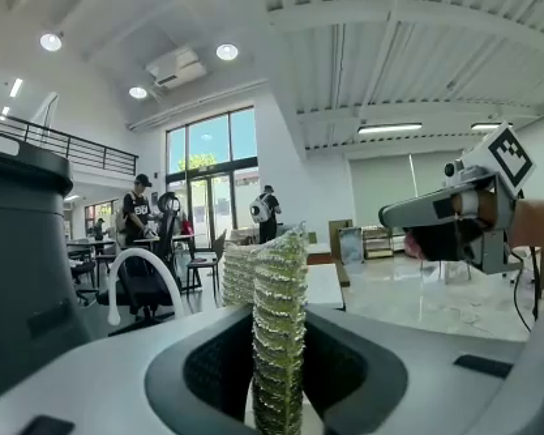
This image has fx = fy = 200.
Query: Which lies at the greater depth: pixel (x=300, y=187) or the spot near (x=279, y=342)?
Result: pixel (x=300, y=187)
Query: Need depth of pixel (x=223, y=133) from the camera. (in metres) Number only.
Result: 5.29
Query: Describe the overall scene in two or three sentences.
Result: This is a bright, high-ceilinged indoor space with white walls, large windows, tables and chairs, and a few people in the background. In the foreground, a bumpy, shiny greenish object stands upright between dark gripper parts. On the right, a hand holds a grey device with a black-and-white square marker on it.
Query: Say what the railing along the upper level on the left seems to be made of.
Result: Dark-painted metal
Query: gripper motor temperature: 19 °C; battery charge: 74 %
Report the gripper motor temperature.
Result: The gripper motor temperature is 19 °C.
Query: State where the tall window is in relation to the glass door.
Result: The tall window is above and around the glass door.
